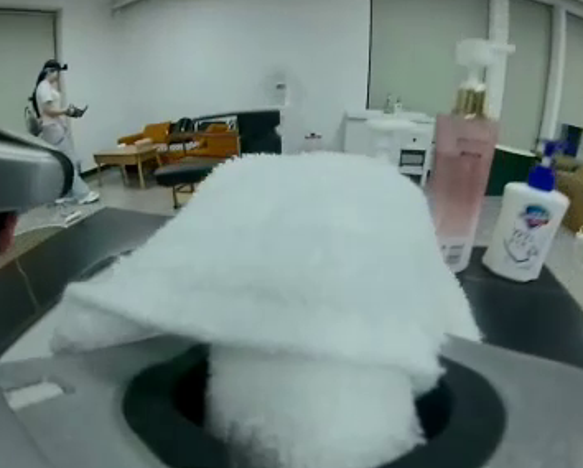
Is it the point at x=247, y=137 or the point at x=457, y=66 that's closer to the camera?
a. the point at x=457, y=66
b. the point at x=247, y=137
b.
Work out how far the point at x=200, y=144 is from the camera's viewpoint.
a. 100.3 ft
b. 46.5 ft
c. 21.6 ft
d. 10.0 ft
d.
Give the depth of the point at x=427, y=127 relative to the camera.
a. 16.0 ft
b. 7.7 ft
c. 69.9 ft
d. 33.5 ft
b.
